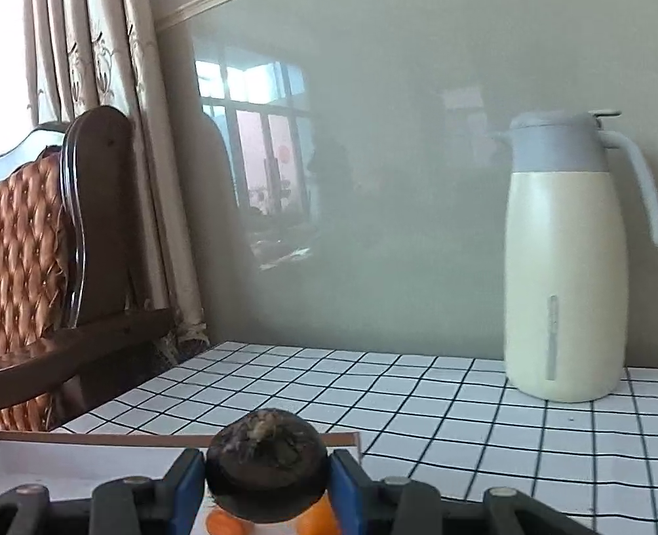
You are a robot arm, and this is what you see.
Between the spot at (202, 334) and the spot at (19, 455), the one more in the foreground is the spot at (19, 455).
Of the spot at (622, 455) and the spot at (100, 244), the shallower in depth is the spot at (622, 455).
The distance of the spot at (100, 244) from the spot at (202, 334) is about 22.1 cm.
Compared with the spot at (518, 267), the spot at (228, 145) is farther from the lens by 27.5 cm.
